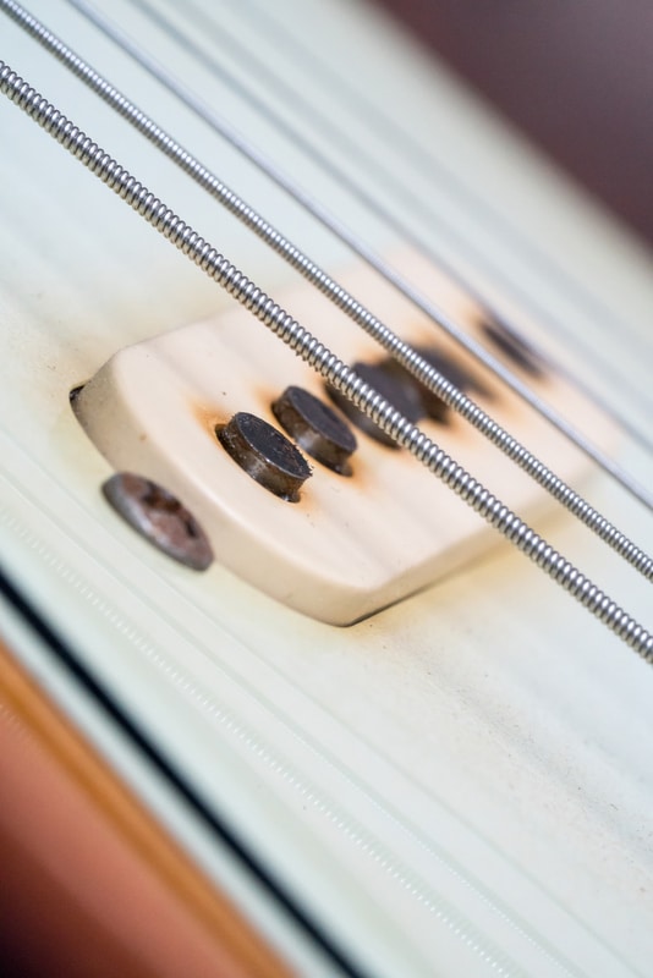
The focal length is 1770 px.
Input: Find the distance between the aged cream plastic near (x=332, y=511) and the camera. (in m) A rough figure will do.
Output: 0.10
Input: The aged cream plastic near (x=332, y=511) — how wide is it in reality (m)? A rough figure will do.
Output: 0.02
